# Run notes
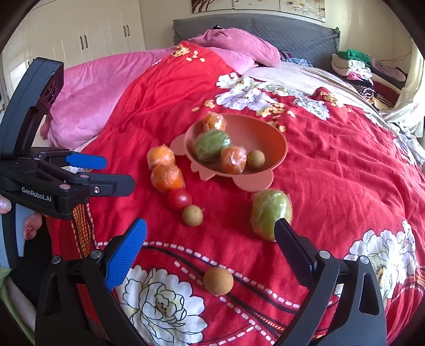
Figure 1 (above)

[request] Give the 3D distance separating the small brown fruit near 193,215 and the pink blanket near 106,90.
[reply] 39.9 cm.
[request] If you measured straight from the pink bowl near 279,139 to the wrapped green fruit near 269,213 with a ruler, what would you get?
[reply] 13.3 cm.
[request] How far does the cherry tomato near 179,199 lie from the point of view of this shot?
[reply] 17.0 cm.
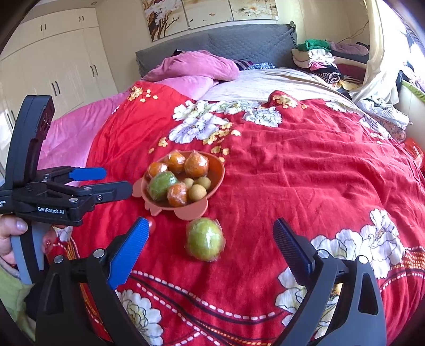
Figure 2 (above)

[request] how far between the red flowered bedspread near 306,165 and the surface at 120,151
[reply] 44.7 cm.
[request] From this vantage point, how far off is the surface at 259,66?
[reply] 142.7 cm.
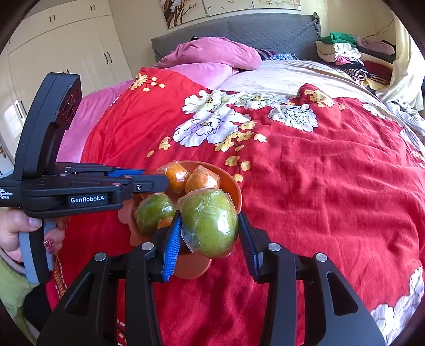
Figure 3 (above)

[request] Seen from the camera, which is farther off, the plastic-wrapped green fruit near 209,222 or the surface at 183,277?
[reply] The surface at 183,277.
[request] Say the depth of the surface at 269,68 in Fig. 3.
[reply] 83.1 cm.
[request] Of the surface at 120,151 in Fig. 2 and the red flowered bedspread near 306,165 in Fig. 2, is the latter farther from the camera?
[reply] No.
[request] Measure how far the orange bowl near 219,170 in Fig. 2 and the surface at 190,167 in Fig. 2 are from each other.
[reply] 4.8 cm.
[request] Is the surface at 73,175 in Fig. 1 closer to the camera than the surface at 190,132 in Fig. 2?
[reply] Yes.
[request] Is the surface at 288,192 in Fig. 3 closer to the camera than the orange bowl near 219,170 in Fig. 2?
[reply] Yes.
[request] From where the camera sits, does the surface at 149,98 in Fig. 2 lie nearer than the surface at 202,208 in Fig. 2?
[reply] No.
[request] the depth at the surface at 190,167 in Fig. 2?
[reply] 26.7 cm.
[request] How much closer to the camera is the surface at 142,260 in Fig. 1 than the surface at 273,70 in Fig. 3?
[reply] 63.4 cm.
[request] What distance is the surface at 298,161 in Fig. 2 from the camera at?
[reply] 23.3 cm.
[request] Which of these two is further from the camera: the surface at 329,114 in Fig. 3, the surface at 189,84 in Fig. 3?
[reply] The surface at 189,84 in Fig. 3.
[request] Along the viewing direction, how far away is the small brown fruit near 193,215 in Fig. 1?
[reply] 15.8 cm.
